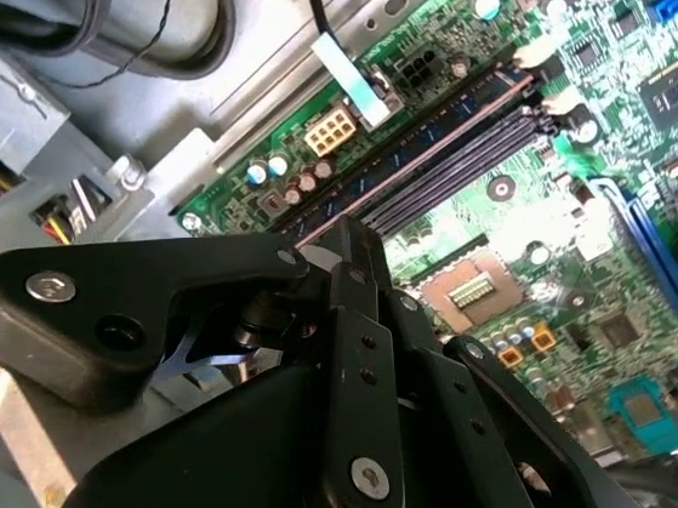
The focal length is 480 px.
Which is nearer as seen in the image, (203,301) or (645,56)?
(203,301)

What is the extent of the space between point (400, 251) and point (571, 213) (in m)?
0.077

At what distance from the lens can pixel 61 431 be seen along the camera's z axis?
0.062m

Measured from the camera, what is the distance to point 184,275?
88mm

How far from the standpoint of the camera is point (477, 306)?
237 mm

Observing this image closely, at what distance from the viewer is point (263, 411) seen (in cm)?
7.4

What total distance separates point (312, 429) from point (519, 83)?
0.425 feet

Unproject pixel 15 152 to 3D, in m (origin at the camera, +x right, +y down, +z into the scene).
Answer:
(-0.111, -0.035, 0.163)

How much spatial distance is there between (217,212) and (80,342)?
160 millimetres

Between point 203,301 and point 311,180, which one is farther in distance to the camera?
point 311,180

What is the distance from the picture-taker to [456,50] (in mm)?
180

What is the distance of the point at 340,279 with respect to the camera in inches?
4.68

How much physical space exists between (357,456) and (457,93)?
0.152 metres

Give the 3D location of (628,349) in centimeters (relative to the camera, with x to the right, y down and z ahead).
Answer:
(15.3, 5.0, 25.1)

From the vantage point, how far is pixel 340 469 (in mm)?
61

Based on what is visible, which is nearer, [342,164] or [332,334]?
[332,334]

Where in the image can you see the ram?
[434,131]

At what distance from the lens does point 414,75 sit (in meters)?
0.173
